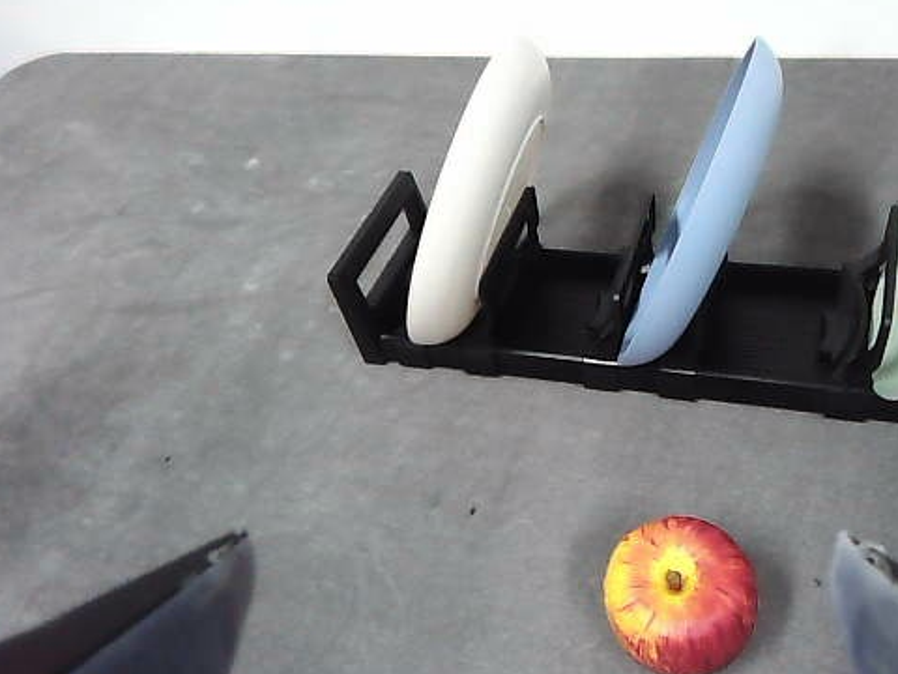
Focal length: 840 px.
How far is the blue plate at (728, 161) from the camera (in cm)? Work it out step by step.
Physical size ~ 17.0 cm
Edges: (643, 363), (774, 56)
Size in pixels = sqrt((774 - 643)**2 + (363 - 56)**2) = 334 px
Distance = focal length * physical size / size in pixels = 840 * 17.0 / 334 = 42.8 cm
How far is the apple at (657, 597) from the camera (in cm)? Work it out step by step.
Physical size ~ 6.8 cm
Edges: (605, 597), (756, 597)
Size in pixels = 756 - 605 = 151 px
Distance = focal length * physical size / size in pixels = 840 * 6.8 / 151 = 37.8 cm
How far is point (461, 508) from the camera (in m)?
0.498
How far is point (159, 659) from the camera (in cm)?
10.1
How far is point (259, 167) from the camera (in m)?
0.778
